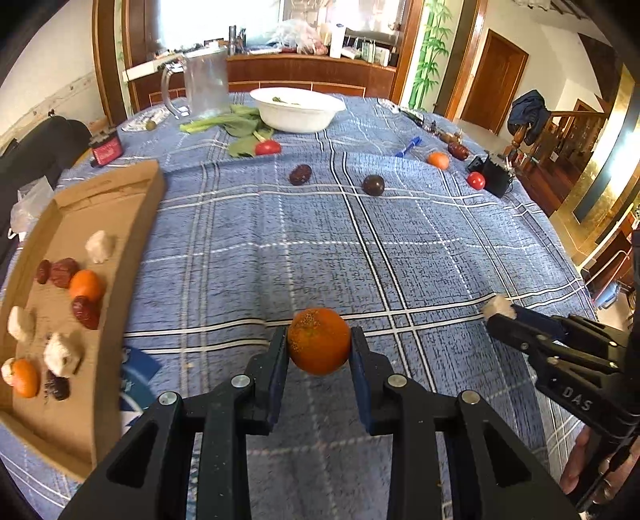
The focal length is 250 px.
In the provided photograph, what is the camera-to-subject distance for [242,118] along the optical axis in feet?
1.070

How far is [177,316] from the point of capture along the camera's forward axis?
6.21 inches

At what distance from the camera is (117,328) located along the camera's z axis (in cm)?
13.0

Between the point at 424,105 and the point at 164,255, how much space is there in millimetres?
1185

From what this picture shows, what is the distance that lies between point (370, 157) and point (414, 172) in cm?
6.9

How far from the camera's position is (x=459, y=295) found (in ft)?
0.639

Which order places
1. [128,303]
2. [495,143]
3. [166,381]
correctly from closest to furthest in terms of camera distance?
[166,381] < [128,303] < [495,143]

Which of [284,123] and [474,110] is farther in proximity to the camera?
[474,110]

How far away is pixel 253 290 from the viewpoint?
178 mm

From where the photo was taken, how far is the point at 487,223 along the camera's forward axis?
266mm

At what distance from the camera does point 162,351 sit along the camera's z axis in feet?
0.461

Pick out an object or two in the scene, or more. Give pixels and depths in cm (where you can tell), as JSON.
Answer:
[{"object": "small red jar", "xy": [106, 149]}, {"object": "white bowl", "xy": [298, 109], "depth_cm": 28.3}, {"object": "cardboard tray", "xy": [132, 224], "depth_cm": 15.9}, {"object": "orange mandarin", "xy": [319, 340], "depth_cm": 9.9}, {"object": "red date", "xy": [300, 174], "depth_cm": 25.2}, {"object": "dark round fruit", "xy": [373, 185], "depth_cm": 25.4}]

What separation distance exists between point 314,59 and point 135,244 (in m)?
0.873

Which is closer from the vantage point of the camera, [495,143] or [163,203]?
[163,203]

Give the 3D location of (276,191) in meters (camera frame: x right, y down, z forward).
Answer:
(-0.045, -0.082, 0.247)

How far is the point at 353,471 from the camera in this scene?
0.110 meters

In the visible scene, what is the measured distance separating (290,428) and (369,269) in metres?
0.136

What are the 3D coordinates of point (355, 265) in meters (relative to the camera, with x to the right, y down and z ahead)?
(0.030, -0.003, 0.202)
